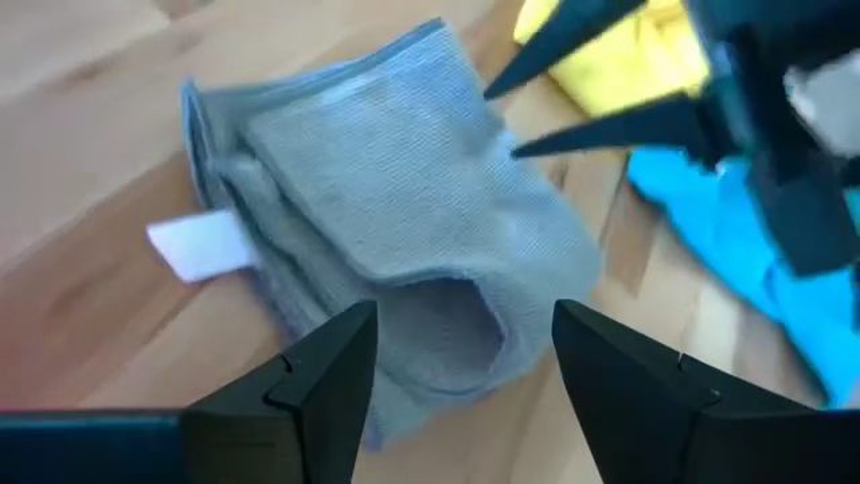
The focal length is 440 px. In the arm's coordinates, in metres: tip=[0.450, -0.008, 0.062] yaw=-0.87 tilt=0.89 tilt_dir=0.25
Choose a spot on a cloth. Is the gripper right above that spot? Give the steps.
Cloth: at (351, 153)
Going straight down, the gripper lands at: (373, 363)
Gap right in the picture ~ -0.018 m
Gap up in the picture ~ 0.089 m
Picture right, in the arm's axes = (cos(yaw), sin(yaw)) = (cos(-0.87), sin(-0.87)) = (0.645, -0.764)
Picture up, in the arm's axes = (-sin(yaw), cos(yaw)) = (0.764, 0.645)
Move = gap right * picture right + gap up * picture up = -0.018 * (0.645, -0.764) + 0.089 * (0.764, 0.645) = (0.056, 0.071) m
Target = tip + move = (0.450, -0.008) + (0.056, 0.071) = (0.506, 0.063) m
Distance to move = sqrt(0.056**2 + 0.071**2) = 0.090 m
Lined up (within 0.02 m)? 0.090 >= 0.02, so no
